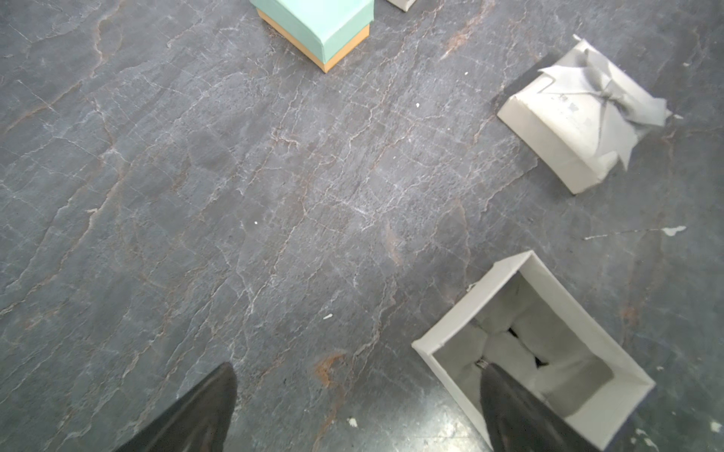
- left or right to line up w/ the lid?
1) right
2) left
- 1
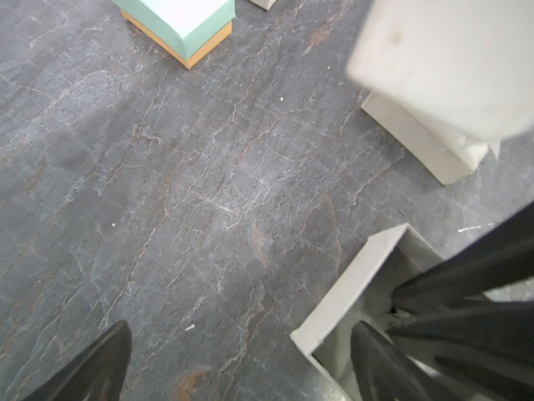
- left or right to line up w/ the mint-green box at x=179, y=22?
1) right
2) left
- 2
